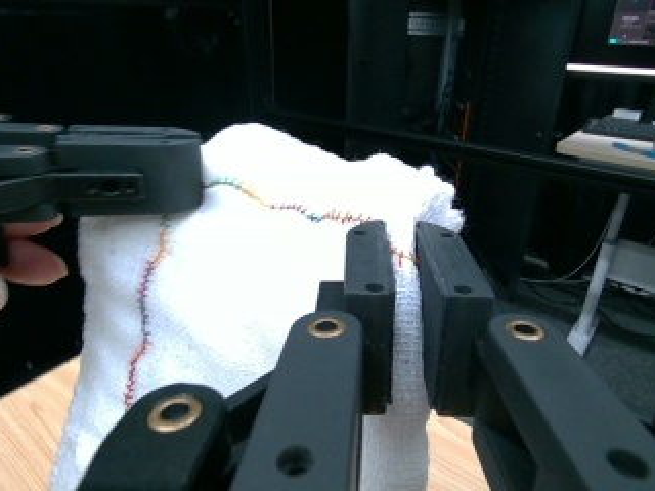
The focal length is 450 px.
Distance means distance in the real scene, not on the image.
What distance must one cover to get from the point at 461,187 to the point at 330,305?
1959 millimetres

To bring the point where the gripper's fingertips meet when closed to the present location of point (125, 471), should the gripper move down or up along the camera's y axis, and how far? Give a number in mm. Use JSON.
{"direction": "down", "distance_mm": 17}

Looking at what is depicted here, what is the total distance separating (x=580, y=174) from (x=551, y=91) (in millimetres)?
519

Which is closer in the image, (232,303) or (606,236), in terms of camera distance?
(232,303)

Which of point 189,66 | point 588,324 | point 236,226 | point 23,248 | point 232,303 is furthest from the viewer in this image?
point 588,324

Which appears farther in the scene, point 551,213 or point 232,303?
point 551,213

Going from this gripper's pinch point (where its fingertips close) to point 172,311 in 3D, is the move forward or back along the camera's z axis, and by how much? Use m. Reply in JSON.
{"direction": "forward", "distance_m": 0.026}

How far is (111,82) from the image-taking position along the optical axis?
114.0 centimetres

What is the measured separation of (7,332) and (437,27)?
5.776 ft

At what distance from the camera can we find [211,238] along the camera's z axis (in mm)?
153

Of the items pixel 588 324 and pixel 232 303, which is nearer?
pixel 232 303

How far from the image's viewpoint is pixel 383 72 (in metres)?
1.356

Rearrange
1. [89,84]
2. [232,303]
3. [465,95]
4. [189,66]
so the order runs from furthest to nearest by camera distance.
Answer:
[465,95] → [189,66] → [89,84] → [232,303]

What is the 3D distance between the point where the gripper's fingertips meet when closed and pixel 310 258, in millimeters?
28

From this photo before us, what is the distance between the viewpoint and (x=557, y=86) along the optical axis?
47.40 inches

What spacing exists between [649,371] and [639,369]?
0.101ft

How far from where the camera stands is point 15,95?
101.6 centimetres

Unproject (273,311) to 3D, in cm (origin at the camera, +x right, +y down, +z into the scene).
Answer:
(-1.4, 1.8, 12.0)

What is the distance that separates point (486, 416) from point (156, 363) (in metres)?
0.100

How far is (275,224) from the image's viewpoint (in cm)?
14.0

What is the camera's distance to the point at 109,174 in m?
0.143

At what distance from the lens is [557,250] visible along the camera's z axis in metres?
1.829

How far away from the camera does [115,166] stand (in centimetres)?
14.6

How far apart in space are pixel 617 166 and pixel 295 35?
936mm

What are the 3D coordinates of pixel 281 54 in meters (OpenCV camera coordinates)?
(-0.137, -0.580, 1.360)

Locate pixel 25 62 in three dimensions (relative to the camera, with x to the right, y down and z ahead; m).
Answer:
(-0.648, -0.396, 1.009)

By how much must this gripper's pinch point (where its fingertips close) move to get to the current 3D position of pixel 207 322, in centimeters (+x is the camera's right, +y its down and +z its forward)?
(-5.1, 1.5, 1.7)
